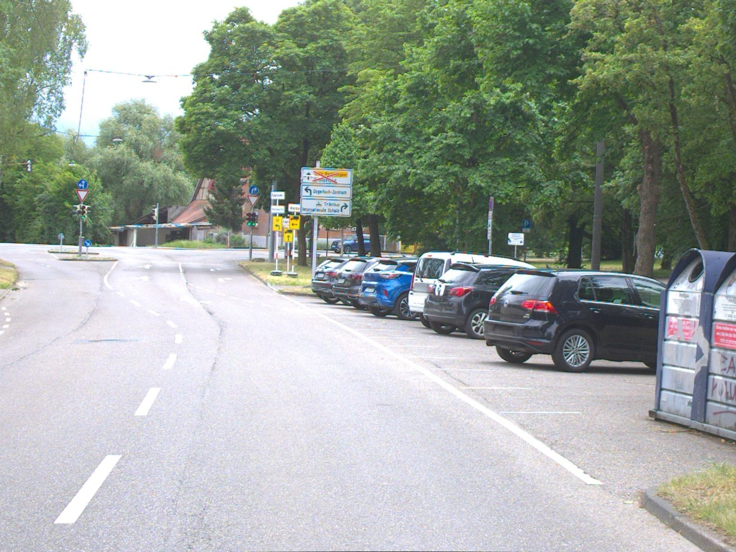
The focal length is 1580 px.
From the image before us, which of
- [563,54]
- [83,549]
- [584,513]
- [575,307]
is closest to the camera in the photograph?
[83,549]

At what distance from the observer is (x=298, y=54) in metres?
78.2

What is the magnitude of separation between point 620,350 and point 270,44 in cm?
5949

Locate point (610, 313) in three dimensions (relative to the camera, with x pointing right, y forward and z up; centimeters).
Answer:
(340, 2213, -52)

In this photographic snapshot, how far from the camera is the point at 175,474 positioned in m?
11.2

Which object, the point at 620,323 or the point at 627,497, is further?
the point at 620,323

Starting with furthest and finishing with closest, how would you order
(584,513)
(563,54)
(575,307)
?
(563,54) > (575,307) > (584,513)

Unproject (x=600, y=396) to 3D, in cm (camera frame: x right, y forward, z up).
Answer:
(270, 1829, -138)

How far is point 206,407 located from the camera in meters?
16.2

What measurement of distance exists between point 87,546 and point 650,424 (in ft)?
26.5

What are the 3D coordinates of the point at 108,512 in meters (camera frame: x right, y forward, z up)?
(-1.57, 9.55, -1.42)

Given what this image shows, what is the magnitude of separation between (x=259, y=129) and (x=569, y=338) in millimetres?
57492

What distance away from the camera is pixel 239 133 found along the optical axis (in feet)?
256

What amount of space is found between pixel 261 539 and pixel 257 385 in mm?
10152

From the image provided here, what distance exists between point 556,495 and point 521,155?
135 ft

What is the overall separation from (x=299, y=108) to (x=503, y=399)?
62688 millimetres

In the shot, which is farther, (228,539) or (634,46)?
(634,46)

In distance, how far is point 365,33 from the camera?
77.3m

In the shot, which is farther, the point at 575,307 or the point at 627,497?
the point at 575,307

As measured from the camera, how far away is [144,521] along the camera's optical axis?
9247mm

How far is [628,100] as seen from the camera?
35.1 m

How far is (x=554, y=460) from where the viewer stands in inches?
472

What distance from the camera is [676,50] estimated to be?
28.2 metres
